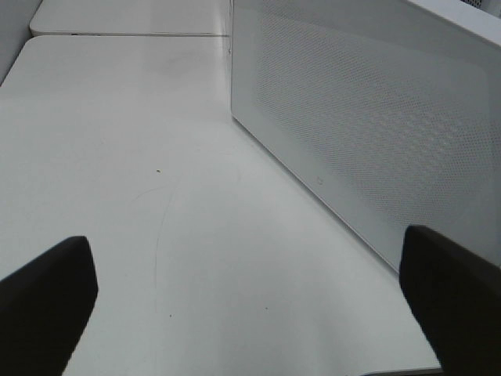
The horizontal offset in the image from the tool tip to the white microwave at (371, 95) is 105 millimeters right.
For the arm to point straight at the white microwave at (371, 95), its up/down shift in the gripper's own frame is 16 millimeters up.
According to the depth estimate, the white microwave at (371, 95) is 323 millimeters from the camera.
